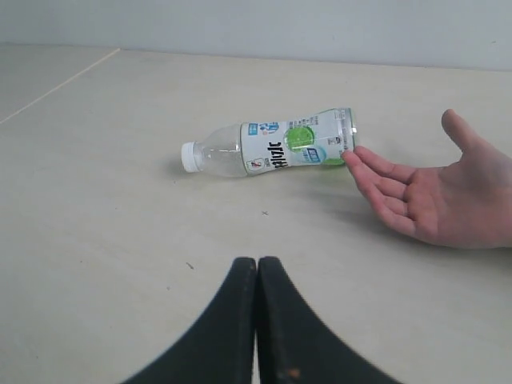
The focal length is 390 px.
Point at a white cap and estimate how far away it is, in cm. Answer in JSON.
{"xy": [190, 156], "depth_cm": 52.1}
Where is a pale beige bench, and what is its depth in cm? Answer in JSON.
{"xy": [105, 265], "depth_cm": 46.3}
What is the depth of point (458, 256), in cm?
37.6
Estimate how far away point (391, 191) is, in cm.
38.4
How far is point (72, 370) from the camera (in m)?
0.371
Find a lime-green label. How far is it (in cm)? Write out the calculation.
Pixel: (276, 146)
Edges: (242, 146), (353, 135)
Size in pixels = sqrt((353 - 242)^2 + (146 - 135)^2) = 112 px
Physical size: about 13.4 cm
Depth = focal length * physical size / size in pixels = 390 * 13.4 / 112 = 46.7 cm
